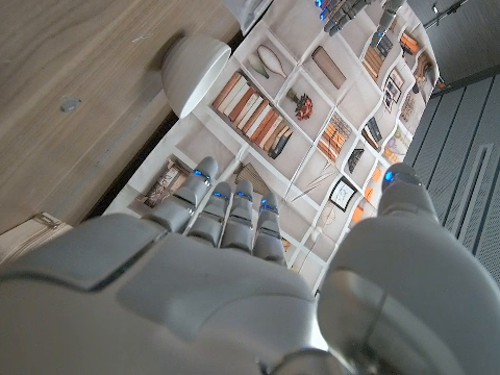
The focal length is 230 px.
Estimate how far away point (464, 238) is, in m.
1.383
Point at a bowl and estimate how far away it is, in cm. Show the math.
Location: (194, 71)
Edge pixels: (168, 101), (210, 37)
Size in pixels = sqrt((210 - 168)^2 + (101 - 37)^2) = 77 px
Physical size: about 11.2 cm
Depth = focal length * physical size / size in pixels = 230 * 11.2 / 77 = 33.5 cm
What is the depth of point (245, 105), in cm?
73.9
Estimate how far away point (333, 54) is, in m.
0.892
